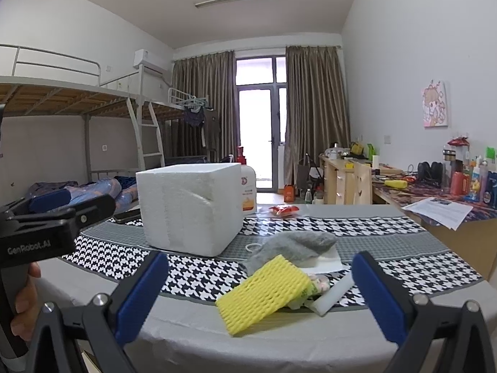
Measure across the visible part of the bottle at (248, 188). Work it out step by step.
Physical span ≈ 16.3 cm
Opposite edges: (244, 157), (252, 213)
Apparent span = √((252 - 244)² + (213 - 157)²) = 57 px
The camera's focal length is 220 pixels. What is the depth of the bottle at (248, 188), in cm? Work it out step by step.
Depth = focal length · physical span / apparent span = 220 · 16.3 / 57 = 62.9 cm
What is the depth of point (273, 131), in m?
3.92
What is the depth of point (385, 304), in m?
0.07
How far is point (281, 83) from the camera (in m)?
3.75
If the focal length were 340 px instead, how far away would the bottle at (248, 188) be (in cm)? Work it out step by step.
Depth = focal length · physical span / apparent span = 340 · 16.3 / 57 = 97.2 cm
